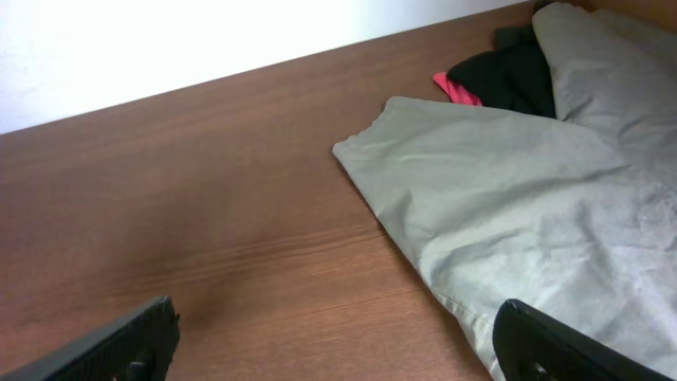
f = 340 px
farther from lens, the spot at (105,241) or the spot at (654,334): the spot at (105,241)
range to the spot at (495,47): 60 centimeters
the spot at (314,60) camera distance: 66 centimeters
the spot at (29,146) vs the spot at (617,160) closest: the spot at (617,160)
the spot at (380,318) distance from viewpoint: 37 centimeters
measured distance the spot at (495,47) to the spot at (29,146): 88 centimeters
